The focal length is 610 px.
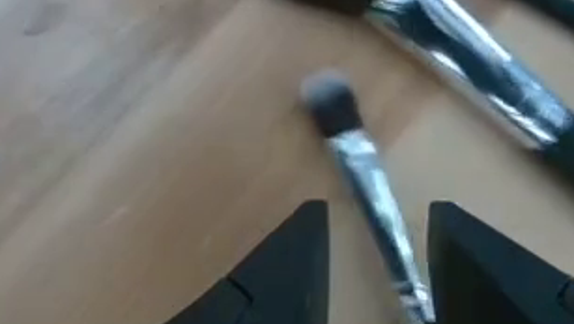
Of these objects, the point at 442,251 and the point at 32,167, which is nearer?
the point at 442,251

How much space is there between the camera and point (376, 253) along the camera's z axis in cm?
12.9

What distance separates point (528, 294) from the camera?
0.070 meters

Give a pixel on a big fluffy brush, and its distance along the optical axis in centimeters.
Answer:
(475,64), 12.9 centimeters

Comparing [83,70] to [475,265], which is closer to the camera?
[475,265]

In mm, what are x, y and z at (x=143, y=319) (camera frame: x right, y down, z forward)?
(-27, 30, 120)

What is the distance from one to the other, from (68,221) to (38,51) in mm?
33

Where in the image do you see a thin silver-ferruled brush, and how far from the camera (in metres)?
(361,165), 0.127 metres

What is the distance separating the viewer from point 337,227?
12.8 centimetres

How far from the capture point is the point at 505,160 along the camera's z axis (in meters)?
0.135

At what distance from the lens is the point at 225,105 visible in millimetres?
124

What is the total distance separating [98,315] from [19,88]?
45mm

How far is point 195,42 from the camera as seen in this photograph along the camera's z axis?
0.124m

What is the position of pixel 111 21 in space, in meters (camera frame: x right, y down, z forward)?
(-0.035, -0.028, 0.121)

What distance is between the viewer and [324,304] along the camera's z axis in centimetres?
9.1

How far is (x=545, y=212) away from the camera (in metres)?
0.136

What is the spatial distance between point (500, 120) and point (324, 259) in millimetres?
66

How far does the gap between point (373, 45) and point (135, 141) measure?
0.054m

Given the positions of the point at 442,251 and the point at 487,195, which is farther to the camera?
the point at 487,195
